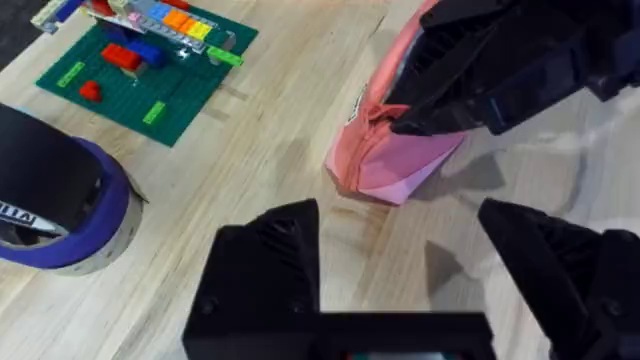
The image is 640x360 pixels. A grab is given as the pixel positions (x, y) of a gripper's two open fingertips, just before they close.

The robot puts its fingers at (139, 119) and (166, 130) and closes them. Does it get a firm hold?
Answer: Yes

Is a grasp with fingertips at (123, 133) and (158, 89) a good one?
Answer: No

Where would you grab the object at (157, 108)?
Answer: [[144, 112], [171, 125]]

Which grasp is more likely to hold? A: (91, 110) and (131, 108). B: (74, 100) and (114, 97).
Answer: B

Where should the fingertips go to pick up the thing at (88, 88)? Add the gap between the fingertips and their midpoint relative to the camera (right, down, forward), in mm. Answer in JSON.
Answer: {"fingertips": [[76, 106], [114, 84]], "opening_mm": 40, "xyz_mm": [-213, -85, 351]}

